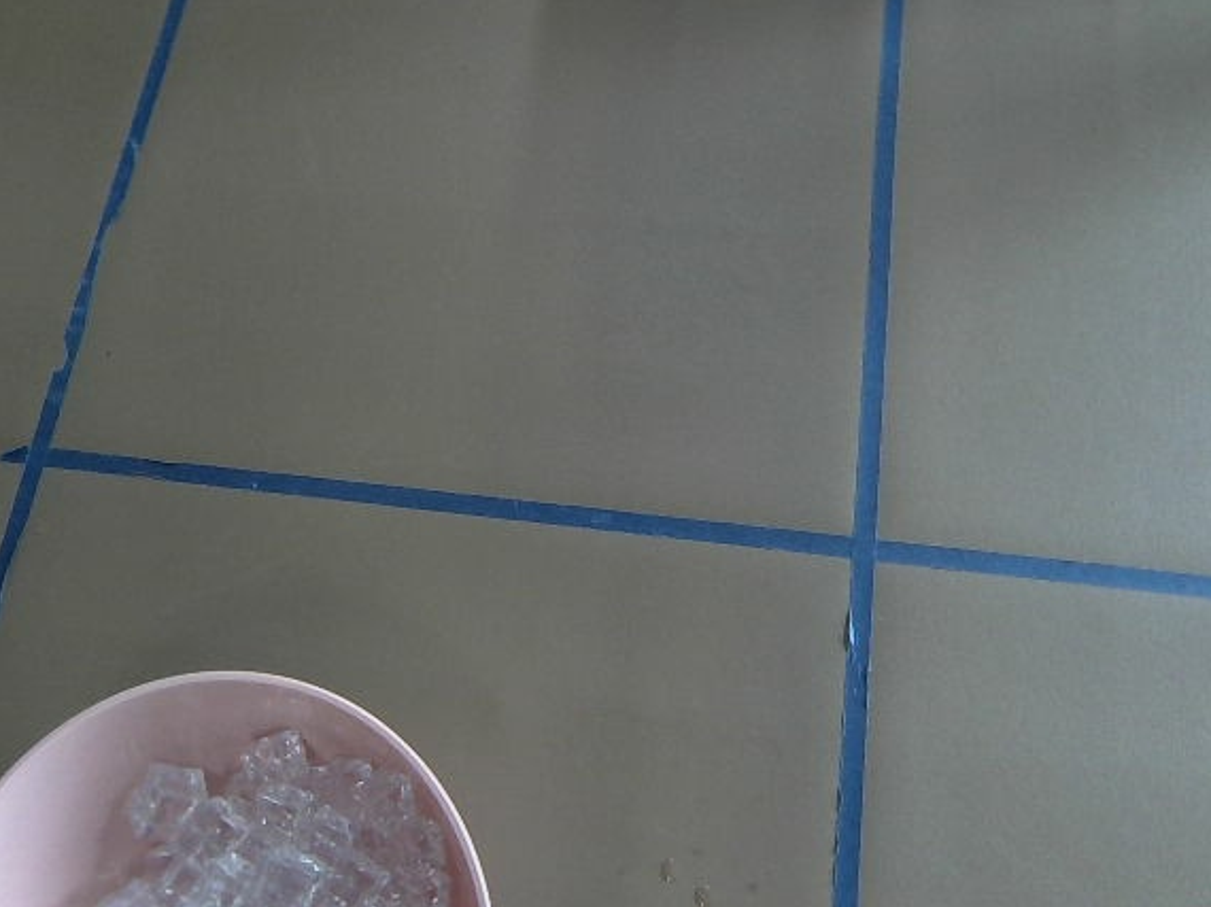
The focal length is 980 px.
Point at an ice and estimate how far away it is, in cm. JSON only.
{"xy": [171, 791], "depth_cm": 39.9}
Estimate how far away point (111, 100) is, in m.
0.548
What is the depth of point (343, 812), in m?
0.396
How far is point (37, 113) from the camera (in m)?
0.549
